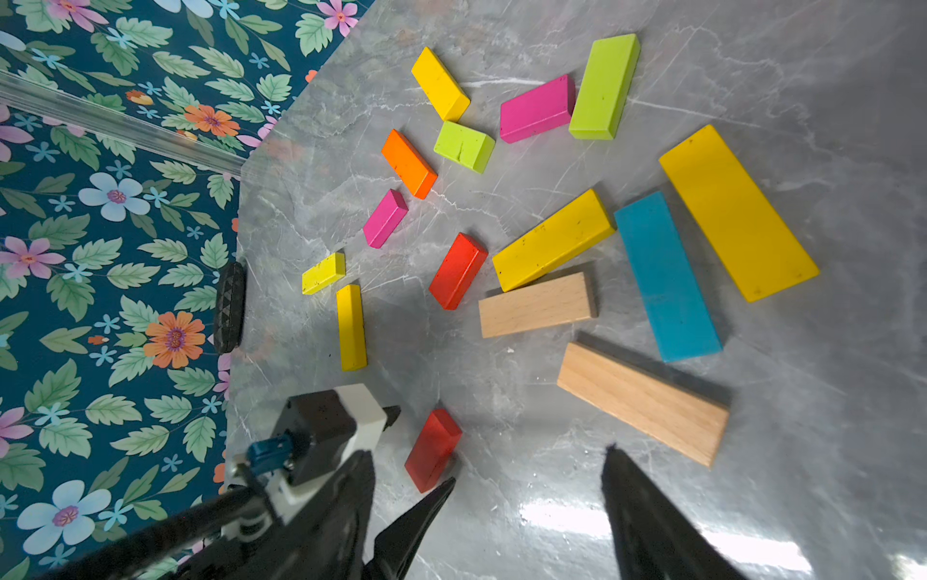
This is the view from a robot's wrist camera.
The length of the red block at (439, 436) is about 6.4 cm.
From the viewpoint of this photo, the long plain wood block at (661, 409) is 17.9 cm away.
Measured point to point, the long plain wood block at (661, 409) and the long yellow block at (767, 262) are 8.7 cm apart.
